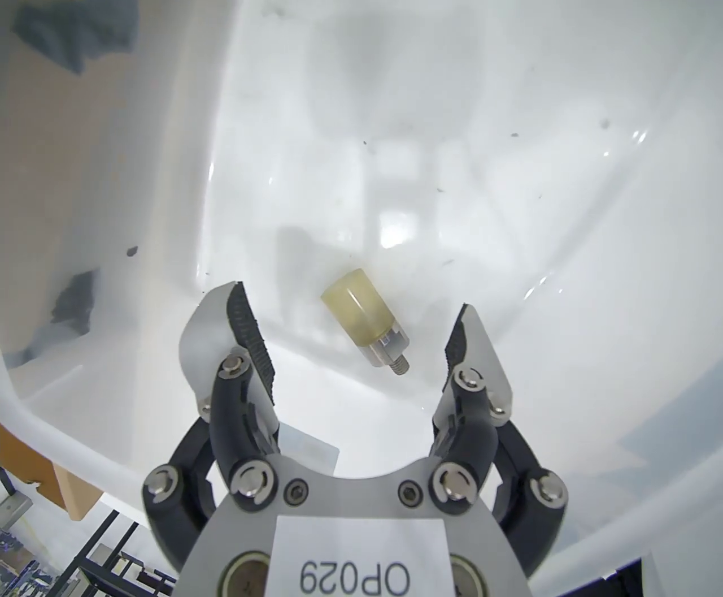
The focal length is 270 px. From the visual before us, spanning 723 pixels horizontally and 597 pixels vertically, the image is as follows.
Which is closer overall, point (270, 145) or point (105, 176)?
point (105, 176)

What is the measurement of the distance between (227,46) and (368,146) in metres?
0.073

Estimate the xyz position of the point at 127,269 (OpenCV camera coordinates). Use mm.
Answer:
(-103, -16, 120)

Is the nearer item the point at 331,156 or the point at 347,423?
the point at 331,156

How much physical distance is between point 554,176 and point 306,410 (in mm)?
187

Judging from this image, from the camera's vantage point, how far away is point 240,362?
8.7 centimetres

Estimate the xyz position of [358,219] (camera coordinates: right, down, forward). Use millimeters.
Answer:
(3, -41, 130)

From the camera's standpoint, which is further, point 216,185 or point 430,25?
point 216,185

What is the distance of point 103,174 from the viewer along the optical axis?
0.299 ft

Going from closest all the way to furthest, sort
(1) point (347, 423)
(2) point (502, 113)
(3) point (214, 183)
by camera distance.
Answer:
1. (2) point (502, 113)
2. (3) point (214, 183)
3. (1) point (347, 423)

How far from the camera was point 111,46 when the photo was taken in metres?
0.073

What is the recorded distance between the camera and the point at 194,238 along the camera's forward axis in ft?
0.483

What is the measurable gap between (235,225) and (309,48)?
0.085 metres

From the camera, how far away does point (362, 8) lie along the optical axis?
0.096 metres

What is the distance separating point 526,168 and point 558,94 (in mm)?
28

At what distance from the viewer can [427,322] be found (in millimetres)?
148

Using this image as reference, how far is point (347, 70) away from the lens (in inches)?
4.14

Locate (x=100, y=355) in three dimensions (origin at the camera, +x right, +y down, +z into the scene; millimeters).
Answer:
(-116, 24, 119)

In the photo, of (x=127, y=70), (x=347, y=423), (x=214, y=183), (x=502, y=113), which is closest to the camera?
(x=127, y=70)

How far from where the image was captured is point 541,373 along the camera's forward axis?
0.149m

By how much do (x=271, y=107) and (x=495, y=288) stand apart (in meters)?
0.134

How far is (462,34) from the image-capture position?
9.4cm

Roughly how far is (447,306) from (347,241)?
6.2cm
